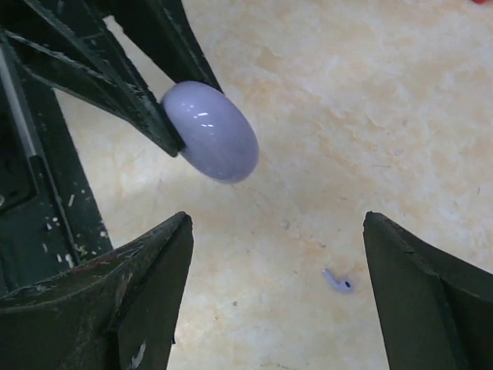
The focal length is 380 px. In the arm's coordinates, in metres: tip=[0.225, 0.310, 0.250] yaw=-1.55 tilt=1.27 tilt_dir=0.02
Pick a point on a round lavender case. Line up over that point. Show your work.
Round lavender case: at (220, 140)
Spot straight below the gripper: (283, 283)
Error right in the picture ≈ -0.024 m
Error up in the picture ≈ 0.029 m
Picture right, in the arm's axes = (cos(yaw), sin(yaw)) = (cos(-1.55), sin(-1.55)) = (0.021, -1.000)
Picture up, in the arm's axes = (-sin(yaw), cos(yaw)) = (1.000, 0.021)
Move = error right * picture right + error up * picture up = -0.024 * (0.021, -1.000) + 0.029 * (1.000, 0.021) = (0.028, 0.025) m
Goal = tip + move = (0.225, 0.310) + (0.028, 0.025) = (0.253, 0.335) m
Length of the move = sqrt(0.028^2 + 0.025^2) = 0.038 m
Already lined up (within 0.02 m)? 0.038 >= 0.02, so no
